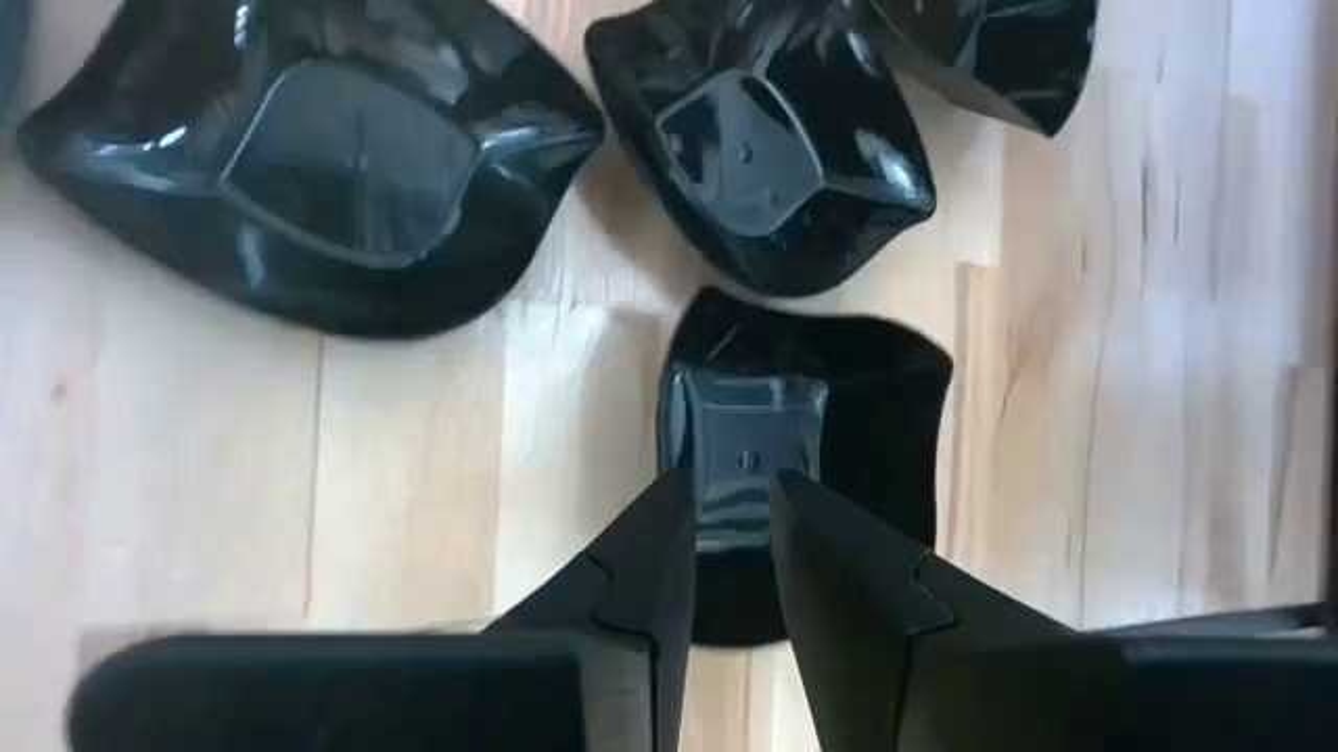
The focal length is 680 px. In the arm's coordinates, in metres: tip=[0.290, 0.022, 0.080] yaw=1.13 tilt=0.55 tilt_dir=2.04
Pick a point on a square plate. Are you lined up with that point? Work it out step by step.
Square plate: at (805, 450)
Spot straight below the gripper: (602, 458)
Gap right in the picture ≈ 0.054 m
Gap up in the picture ≈ 0.002 m
Picture right, in the arm's axes = (cos(yaw), sin(yaw)) = (cos(1.13), sin(1.13)) = (0.427, 0.904)
Picture up, in the arm's axes = (-sin(yaw), cos(yaw)) = (-0.904, 0.427)
Move = gap right * picture right + gap up * picture up = 0.054 * (0.427, 0.904) + 0.002 * (-0.904, 0.427) = (0.021, 0.050) m
Target = tip + move = (0.290, 0.022) + (0.021, 0.050) = (0.311, 0.072) m
Length of the move = sqrt(0.021^2 + 0.050^2) = 0.054 m
Lined up (within 0.02 m)? 0.054 >= 0.02, so no
